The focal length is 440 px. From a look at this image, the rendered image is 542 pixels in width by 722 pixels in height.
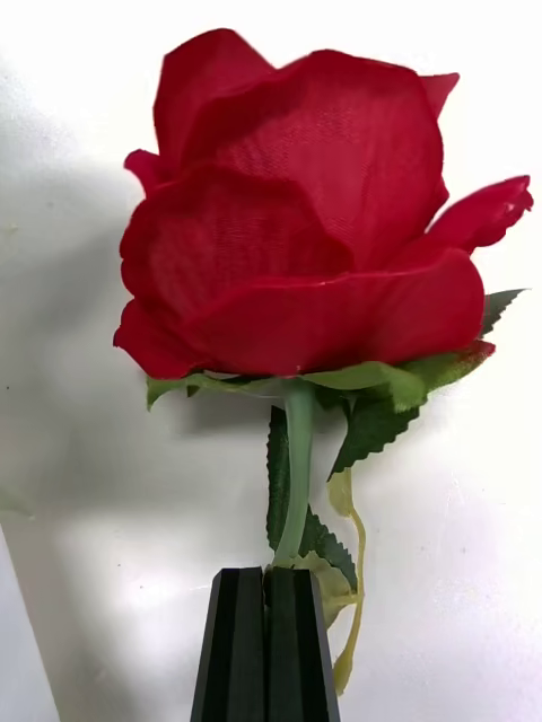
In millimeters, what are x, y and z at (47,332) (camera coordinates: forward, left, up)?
(123, 62, 8)

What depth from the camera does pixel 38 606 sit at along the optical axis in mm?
120

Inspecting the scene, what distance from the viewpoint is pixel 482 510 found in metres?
0.14

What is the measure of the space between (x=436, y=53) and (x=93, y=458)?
0.554ft

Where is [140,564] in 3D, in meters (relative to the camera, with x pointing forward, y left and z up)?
(0.126, 0.036, -0.058)

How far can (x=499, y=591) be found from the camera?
5.54 inches

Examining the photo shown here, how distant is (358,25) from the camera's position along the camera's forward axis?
142 mm

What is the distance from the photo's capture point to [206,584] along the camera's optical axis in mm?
128

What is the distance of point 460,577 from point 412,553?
0.059 ft

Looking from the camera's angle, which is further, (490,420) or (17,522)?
(490,420)

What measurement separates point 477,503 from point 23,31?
19.8cm

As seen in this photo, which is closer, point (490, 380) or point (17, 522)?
point (17, 522)

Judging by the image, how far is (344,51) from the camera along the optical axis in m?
0.14

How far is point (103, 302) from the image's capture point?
126 millimetres

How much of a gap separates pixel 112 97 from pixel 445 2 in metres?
0.12

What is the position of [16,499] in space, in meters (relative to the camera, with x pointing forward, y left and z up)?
(0.120, 0.069, -0.038)

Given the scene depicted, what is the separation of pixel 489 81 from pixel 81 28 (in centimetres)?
13.1

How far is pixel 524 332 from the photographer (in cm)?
14.6

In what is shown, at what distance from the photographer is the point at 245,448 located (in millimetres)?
131

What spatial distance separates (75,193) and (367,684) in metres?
0.17
